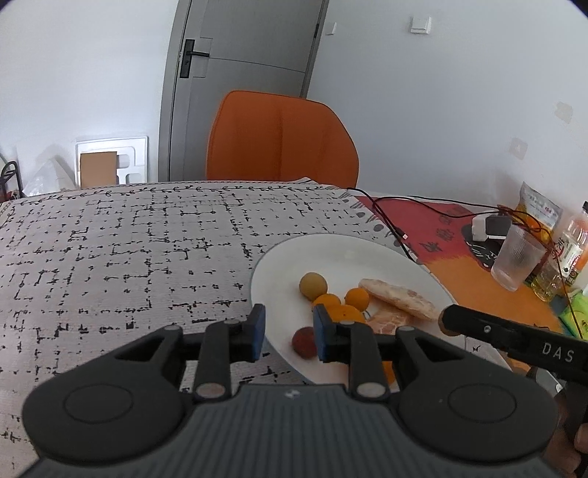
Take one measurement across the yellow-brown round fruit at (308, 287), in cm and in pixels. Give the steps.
Real span ~ 2.6 cm
Edge pixels: (300, 292), (324, 278)
Span in the image = sqrt((324 - 300)**2 + (292 - 278)**2) = 28 px
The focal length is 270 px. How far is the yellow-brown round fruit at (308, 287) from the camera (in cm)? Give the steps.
Distance from the camera = focal length * real span / span in the image = 270 * 2.6 / 28 = 25.1 cm
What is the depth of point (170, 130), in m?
1.369
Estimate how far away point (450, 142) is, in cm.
77.6
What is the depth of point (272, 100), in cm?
70.9
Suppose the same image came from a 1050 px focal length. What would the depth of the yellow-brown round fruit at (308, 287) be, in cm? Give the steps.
Distance from the camera = focal length * real span / span in the image = 1050 * 2.6 / 28 = 97.5 cm
